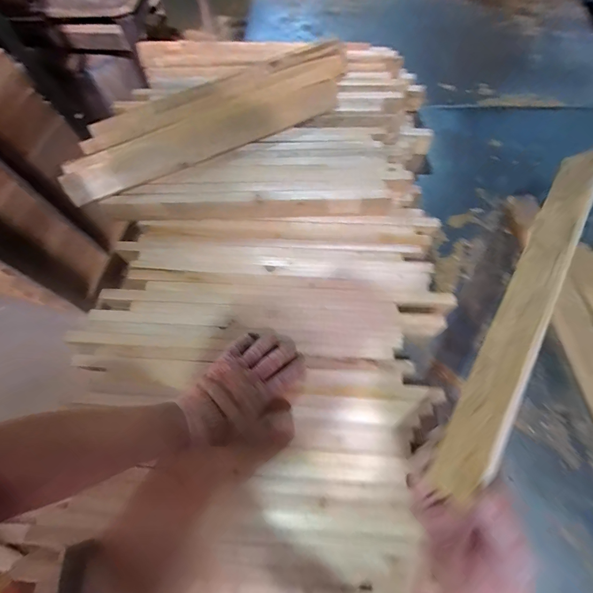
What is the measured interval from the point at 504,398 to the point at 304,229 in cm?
38.6

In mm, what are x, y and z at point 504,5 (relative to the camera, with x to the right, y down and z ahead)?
(582, -814, 942)

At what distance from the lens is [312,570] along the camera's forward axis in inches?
15.78

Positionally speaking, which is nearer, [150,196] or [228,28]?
[150,196]

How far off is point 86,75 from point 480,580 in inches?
65.15

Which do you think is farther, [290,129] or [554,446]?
[290,129]

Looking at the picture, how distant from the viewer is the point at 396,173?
58.5cm

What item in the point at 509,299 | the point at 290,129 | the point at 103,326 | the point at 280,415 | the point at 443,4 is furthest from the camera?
the point at 443,4

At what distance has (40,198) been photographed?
1.008 meters

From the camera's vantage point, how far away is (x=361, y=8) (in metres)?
0.903

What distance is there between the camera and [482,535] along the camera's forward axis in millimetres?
294

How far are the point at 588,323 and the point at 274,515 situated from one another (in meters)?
0.570

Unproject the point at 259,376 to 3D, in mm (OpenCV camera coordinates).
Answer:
(-51, 111, 466)

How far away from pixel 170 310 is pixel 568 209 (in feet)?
1.913

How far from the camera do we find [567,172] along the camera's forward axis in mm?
483

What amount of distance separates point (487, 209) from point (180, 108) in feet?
1.983

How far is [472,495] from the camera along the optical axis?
30.3 centimetres

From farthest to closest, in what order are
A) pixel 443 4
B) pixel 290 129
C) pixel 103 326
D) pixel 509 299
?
1. pixel 443 4
2. pixel 290 129
3. pixel 103 326
4. pixel 509 299

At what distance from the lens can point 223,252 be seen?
1.910 feet

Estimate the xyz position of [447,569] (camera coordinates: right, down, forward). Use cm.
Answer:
(14.1, 25.6, 31.6)

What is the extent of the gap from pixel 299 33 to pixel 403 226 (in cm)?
73.1

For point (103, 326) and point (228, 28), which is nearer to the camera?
point (103, 326)

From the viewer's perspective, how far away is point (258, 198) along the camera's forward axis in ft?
1.929
